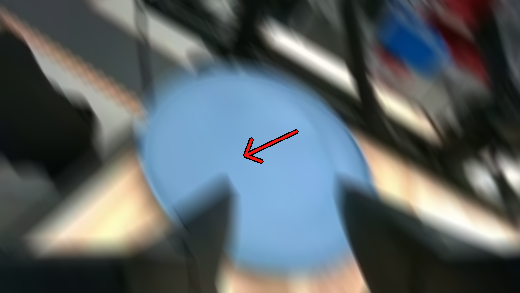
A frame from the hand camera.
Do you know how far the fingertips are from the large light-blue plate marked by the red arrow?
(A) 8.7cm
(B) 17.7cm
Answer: (B)
